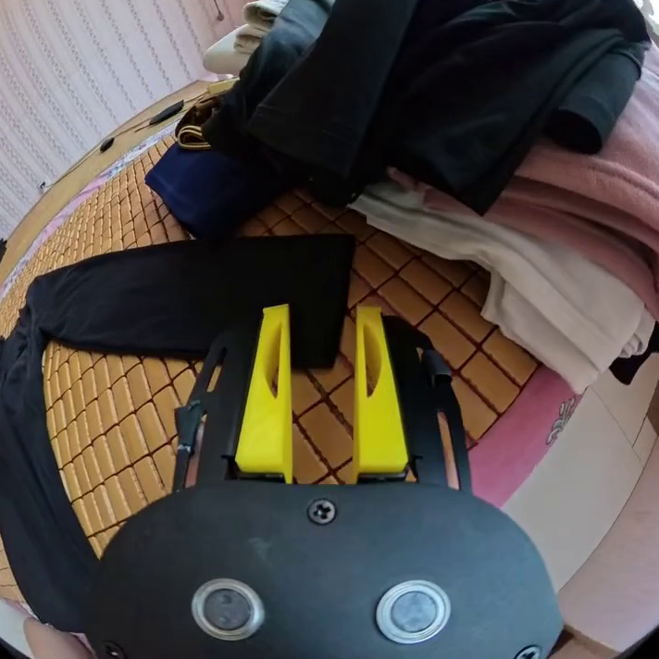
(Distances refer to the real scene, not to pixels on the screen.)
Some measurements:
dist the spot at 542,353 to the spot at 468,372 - 4.5cm
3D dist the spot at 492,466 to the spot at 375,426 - 10.5cm
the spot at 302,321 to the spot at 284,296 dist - 2.4cm
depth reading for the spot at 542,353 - 11.6cm
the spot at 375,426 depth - 6.9cm
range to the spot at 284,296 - 17.8cm
